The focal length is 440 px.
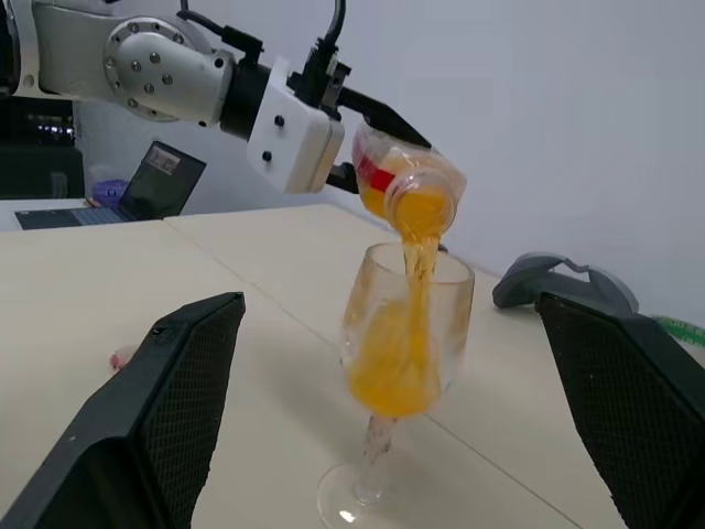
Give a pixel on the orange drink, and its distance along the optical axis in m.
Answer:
[391,375], 0.210 m

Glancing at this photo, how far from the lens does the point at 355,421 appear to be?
1.131ft

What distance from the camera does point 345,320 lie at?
224 mm

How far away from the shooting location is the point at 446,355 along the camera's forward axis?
21.2cm

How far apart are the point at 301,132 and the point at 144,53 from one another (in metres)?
0.10

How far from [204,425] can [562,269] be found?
590 mm

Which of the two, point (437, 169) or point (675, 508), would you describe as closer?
point (675, 508)

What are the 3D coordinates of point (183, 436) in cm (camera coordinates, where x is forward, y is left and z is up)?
(6.8, 2.6, -2.7)

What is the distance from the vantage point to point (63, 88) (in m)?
0.24

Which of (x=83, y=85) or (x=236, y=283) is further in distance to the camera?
(x=236, y=283)

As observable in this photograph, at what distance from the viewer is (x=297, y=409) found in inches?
13.61

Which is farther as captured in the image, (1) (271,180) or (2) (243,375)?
(2) (243,375)

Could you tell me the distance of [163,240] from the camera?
0.61 metres

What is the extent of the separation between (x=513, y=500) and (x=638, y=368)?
283 millimetres

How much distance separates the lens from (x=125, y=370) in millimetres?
66

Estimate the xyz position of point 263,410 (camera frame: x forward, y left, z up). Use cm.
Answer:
(33.8, 6.6, -11.3)

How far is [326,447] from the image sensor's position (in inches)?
12.38

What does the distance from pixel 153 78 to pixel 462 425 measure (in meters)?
0.34
